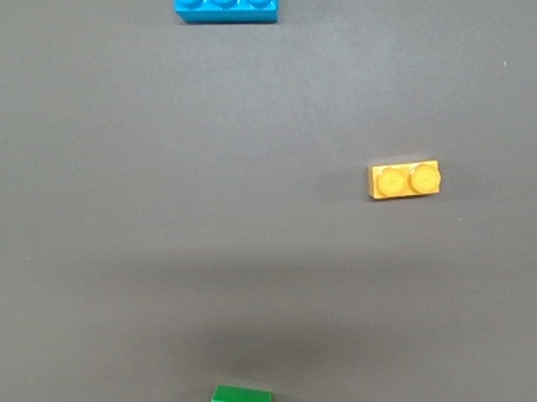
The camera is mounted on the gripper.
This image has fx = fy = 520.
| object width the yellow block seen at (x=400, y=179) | 3.1 centimetres |
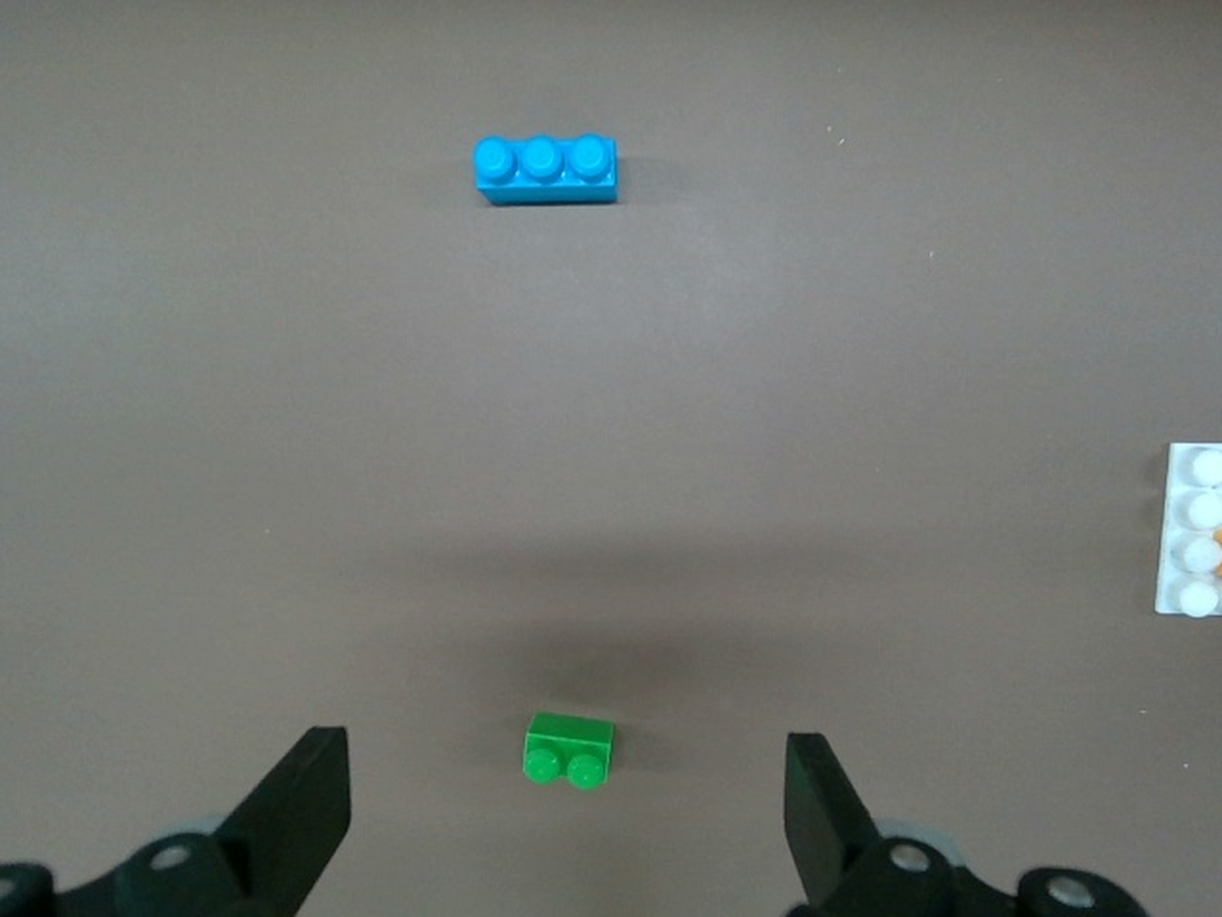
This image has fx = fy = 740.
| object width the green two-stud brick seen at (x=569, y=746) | 4.1 centimetres |
